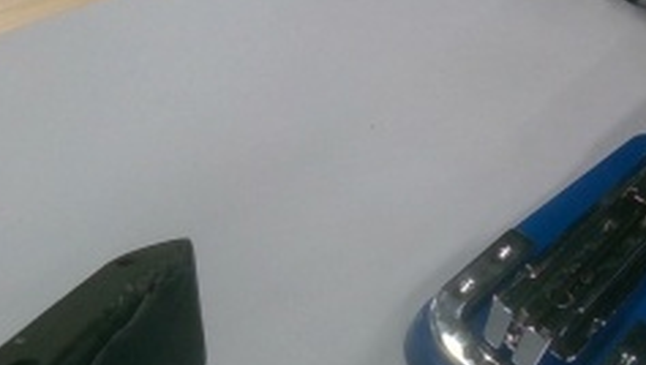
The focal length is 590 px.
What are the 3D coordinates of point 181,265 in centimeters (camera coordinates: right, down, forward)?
(-2.0, 1.2, 8.6)

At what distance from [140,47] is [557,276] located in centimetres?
19.6

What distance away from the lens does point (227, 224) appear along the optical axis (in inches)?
7.63

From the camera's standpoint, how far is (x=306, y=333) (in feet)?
0.545

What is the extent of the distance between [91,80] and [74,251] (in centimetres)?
8.4

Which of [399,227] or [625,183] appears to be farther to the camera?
[399,227]

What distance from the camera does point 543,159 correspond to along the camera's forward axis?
0.216 m

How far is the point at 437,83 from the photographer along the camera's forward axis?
24.8 centimetres

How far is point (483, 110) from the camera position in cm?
23.6

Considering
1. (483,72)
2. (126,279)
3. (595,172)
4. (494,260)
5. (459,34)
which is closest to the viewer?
(126,279)

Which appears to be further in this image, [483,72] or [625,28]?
[625,28]

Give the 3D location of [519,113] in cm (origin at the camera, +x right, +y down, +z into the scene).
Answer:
(8.0, -2.8, 23.5)

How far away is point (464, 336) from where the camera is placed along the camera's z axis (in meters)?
0.146

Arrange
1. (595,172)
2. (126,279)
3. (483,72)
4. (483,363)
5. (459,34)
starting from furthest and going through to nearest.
(459,34), (483,72), (595,172), (483,363), (126,279)

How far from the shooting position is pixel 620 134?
0.226 metres

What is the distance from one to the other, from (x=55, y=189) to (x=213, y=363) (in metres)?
0.086

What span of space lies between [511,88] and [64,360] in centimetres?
21.8

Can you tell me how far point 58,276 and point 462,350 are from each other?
11.7 centimetres

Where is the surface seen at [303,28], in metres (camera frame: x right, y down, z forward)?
(-0.007, -0.068, 0.274)

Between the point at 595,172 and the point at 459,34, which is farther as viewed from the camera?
the point at 459,34

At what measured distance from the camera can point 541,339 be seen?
121 millimetres

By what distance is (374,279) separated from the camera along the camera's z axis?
0.586 ft

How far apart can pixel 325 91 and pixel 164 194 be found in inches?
3.06
